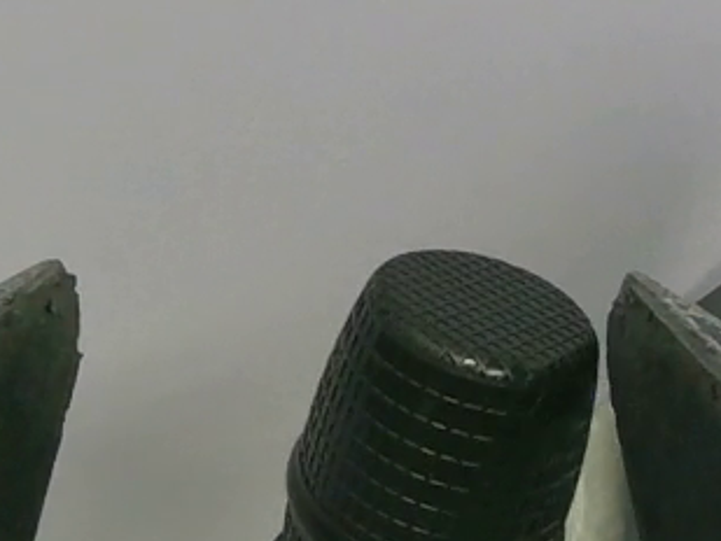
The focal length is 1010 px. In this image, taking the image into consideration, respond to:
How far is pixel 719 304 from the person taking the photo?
64.3 centimetres

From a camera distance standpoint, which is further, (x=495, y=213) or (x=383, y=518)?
(x=495, y=213)

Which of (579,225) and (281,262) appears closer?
(281,262)

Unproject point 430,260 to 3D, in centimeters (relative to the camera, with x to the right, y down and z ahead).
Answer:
(1.1, -0.2, 16.1)

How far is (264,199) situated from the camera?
0.38 metres

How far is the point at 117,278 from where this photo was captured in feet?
1.17

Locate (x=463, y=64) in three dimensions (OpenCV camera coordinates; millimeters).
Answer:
(41, -82, 393)

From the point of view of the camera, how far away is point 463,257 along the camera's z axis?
164mm

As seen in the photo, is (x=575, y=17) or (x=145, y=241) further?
(x=575, y=17)

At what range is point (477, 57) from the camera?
39.5 centimetres

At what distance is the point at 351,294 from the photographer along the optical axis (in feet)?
1.46

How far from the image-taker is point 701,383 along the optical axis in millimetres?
106

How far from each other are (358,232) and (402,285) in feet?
0.88

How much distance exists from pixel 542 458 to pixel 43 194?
0.21 metres

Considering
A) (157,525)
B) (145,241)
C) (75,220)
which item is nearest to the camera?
(75,220)

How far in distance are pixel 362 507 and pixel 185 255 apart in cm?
23.0

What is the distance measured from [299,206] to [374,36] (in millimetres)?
74

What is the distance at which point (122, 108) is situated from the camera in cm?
31.1

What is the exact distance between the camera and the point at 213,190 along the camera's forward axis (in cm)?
35.6

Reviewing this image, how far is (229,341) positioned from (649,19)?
237mm

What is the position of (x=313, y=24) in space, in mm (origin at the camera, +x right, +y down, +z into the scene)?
(-16, -83, 335)

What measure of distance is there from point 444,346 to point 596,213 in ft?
1.34

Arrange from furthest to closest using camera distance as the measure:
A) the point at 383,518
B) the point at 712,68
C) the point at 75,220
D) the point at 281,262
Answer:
the point at 712,68 → the point at 281,262 → the point at 75,220 → the point at 383,518
